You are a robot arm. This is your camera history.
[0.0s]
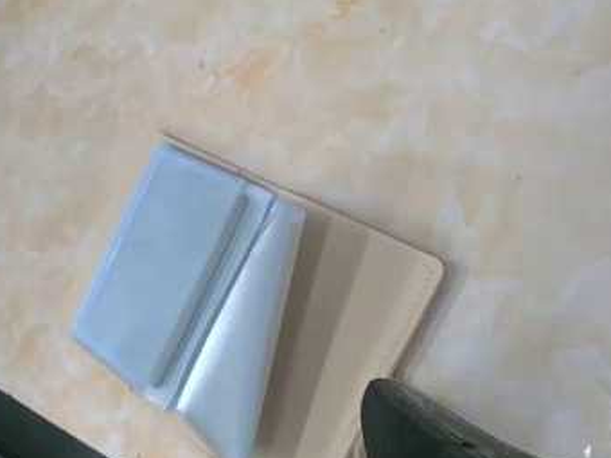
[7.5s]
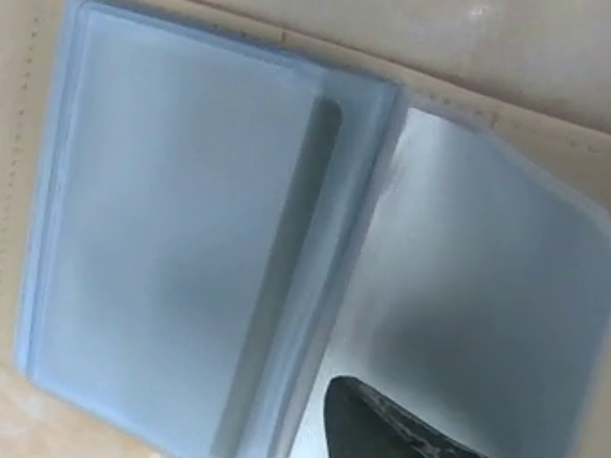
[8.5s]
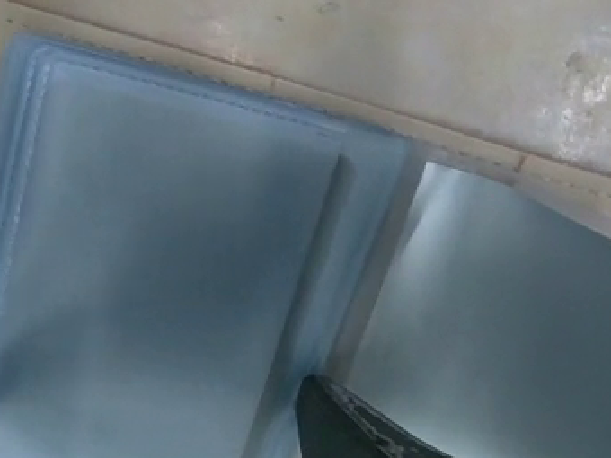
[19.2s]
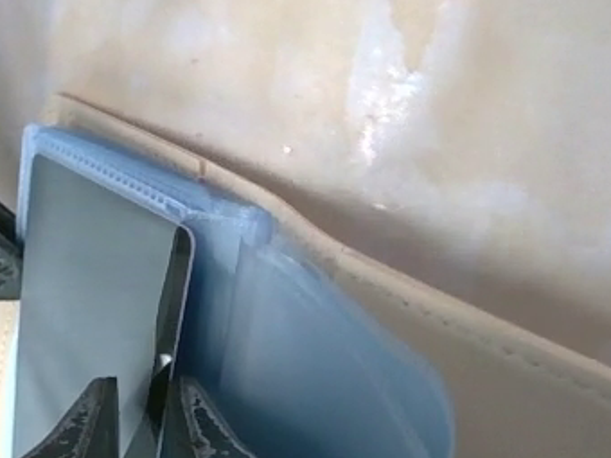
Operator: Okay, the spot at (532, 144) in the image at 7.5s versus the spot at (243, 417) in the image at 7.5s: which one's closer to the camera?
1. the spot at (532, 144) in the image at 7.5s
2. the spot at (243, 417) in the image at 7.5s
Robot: 1
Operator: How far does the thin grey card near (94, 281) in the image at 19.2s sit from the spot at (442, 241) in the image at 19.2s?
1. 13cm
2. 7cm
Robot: 2
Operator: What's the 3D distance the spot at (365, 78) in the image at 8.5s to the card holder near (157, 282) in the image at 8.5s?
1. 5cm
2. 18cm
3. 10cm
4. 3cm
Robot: 1
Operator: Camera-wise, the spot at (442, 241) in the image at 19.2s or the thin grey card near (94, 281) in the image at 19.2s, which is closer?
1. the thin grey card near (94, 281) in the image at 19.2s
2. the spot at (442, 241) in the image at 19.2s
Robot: 2
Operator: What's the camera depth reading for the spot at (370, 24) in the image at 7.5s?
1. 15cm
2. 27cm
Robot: 1
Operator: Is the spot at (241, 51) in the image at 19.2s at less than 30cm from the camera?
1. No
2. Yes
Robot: 2
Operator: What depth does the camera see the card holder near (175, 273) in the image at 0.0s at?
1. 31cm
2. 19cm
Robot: 1
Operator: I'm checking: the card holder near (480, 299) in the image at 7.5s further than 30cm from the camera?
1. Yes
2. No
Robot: 2
